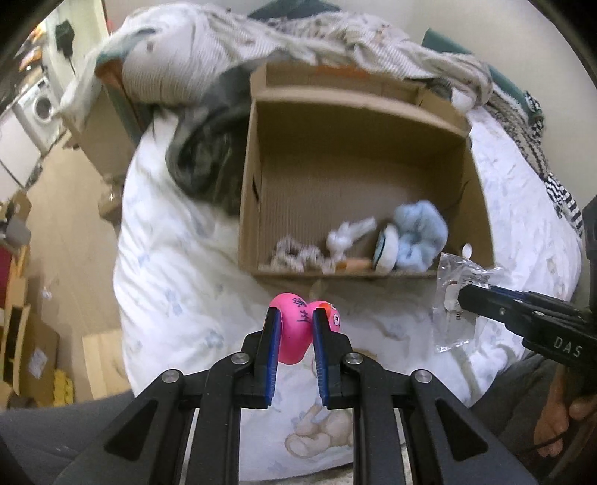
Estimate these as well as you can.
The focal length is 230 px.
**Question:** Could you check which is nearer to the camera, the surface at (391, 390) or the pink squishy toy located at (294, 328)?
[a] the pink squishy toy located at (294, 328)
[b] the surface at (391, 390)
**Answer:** [b] the surface at (391, 390)

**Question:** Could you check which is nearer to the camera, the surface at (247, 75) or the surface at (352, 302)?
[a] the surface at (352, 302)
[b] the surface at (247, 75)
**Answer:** [a] the surface at (352, 302)

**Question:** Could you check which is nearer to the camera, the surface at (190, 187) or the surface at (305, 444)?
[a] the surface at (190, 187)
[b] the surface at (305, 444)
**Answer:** [b] the surface at (305, 444)

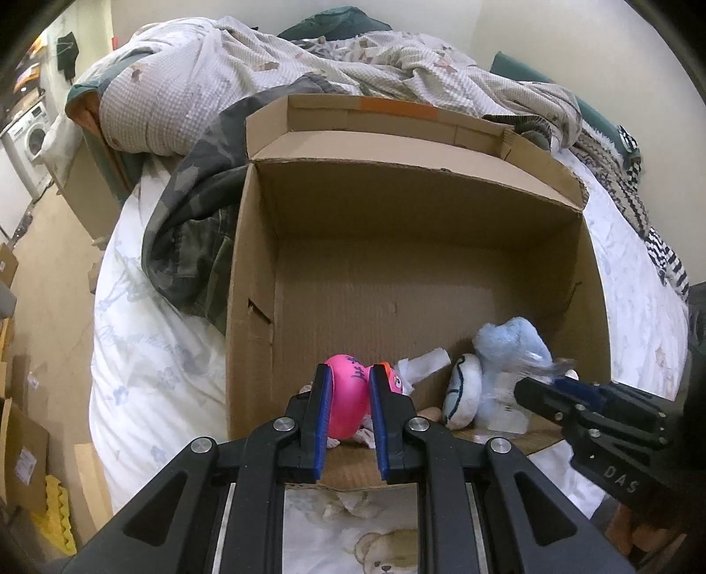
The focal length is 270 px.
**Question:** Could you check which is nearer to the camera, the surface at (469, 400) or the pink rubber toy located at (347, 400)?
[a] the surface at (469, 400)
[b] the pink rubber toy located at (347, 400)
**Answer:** [b] the pink rubber toy located at (347, 400)

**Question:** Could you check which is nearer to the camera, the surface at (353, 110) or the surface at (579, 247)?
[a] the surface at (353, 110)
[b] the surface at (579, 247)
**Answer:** [b] the surface at (579, 247)

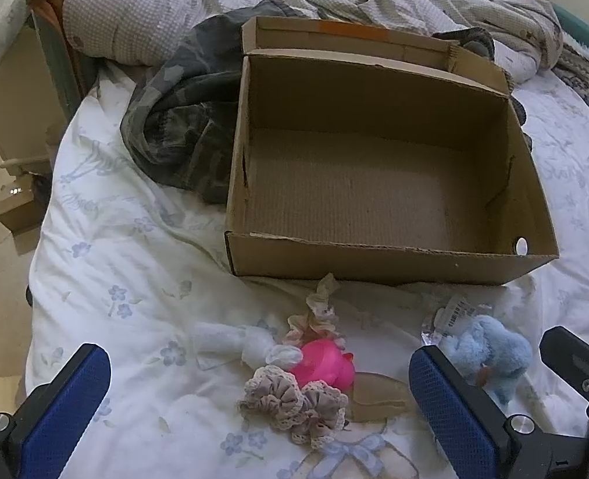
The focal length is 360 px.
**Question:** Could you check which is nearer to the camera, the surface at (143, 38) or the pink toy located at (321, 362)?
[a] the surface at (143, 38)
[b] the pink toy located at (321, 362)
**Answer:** [b] the pink toy located at (321, 362)

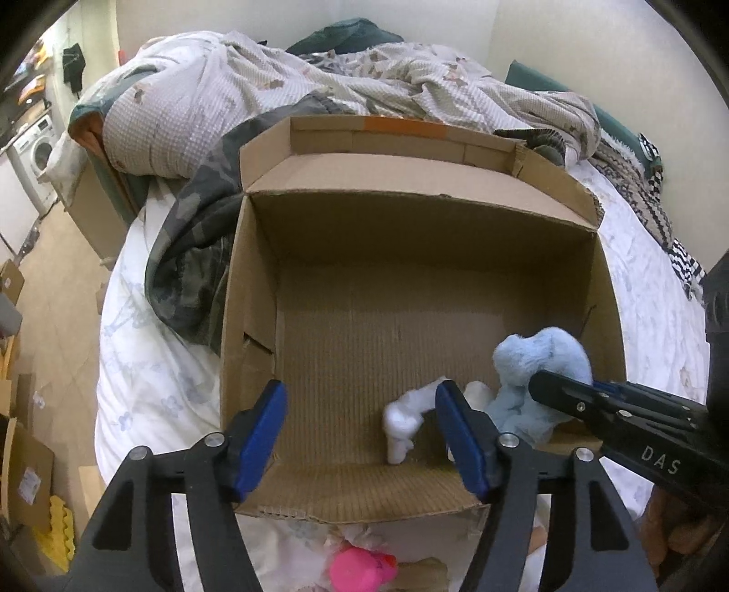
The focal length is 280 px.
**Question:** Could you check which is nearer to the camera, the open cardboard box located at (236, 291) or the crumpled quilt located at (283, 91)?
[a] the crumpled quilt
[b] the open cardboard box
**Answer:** [b] the open cardboard box

